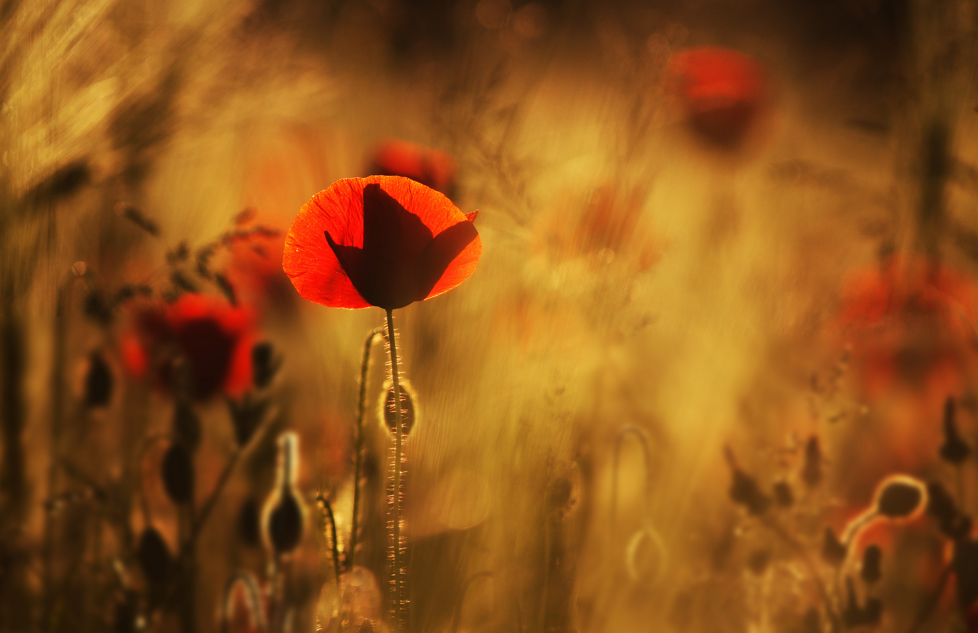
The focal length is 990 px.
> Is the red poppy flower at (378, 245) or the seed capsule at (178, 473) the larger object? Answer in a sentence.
In actual size, the bigger of the red poppy flower at (378, 245) and the seed capsule at (178, 473) is the red poppy flower.
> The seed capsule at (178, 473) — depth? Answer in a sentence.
The photo places the seed capsule at (178, 473) at a depth of 0.390 metres.
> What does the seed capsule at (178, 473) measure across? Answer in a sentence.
The width across the seed capsule at (178, 473) works out to 0.012 metres.
